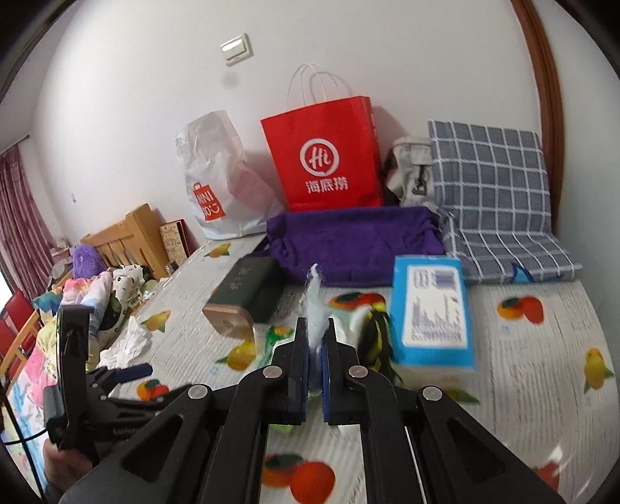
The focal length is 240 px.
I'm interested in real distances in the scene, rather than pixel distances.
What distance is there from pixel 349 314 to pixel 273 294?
11.9 centimetres

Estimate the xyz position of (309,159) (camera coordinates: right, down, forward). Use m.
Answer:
(-0.013, -0.227, 0.487)

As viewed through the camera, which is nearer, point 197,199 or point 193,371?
point 193,371

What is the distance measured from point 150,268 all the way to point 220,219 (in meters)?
0.817

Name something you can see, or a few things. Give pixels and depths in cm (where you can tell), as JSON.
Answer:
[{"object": "checked cushion", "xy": [492, 202], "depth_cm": 34.2}, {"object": "purple towel", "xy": [357, 244], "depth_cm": 45.1}, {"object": "white cloth", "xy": [316, 310]}, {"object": "blue tissue pack", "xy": [430, 310], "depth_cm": 22.2}, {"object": "red paper bag", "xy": [322, 155], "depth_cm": 47.2}]

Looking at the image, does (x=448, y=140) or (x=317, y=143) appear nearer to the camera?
(x=448, y=140)

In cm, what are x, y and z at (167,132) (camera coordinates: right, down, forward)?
(-54.0, -47.9, 65.3)

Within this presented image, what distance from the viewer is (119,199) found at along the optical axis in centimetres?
93.6

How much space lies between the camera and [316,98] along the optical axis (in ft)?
1.630

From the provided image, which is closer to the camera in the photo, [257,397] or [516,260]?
[257,397]

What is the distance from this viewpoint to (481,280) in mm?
282

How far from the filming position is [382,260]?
385 mm

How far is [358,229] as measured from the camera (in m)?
0.494

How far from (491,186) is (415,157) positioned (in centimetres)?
16.6

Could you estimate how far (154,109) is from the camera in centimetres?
60.0

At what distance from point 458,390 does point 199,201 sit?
25.06 inches

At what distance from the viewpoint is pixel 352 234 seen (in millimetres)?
485

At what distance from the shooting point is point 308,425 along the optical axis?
20.7 centimetres
